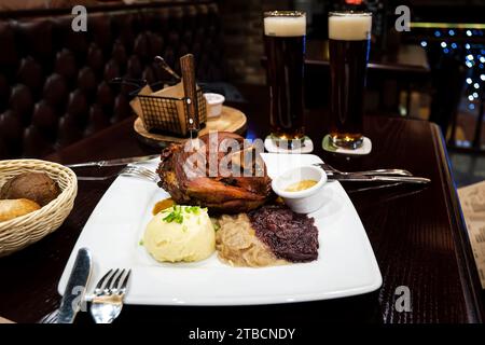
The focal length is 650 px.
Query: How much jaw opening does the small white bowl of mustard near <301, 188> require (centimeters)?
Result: I'd put it at 6.2 centimeters.
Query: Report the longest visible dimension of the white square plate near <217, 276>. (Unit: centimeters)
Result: Somewhere around 32.6 centimeters.
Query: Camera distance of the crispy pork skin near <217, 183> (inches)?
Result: It's 31.0 inches away.
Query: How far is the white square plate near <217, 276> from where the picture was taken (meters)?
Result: It's about 0.690 meters away.
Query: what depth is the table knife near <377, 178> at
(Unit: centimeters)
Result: Close to 88.6 centimeters.
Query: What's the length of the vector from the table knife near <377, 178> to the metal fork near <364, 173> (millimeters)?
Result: I get 20 millimeters.
